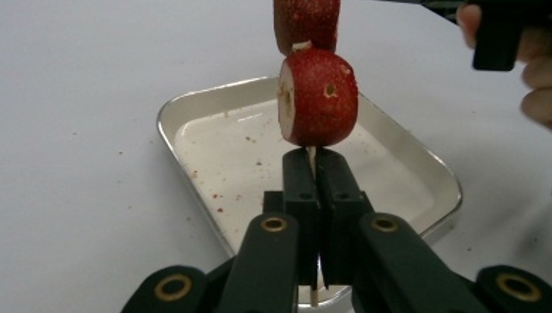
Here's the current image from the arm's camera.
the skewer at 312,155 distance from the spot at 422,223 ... 0.120 metres.
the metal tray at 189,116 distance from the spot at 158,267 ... 0.101 metres.
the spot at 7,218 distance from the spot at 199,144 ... 0.100 metres.
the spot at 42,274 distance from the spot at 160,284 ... 0.111 metres.
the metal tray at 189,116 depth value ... 0.208 metres.
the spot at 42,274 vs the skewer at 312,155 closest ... The skewer at 312,155.
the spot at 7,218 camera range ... 0.147 metres.
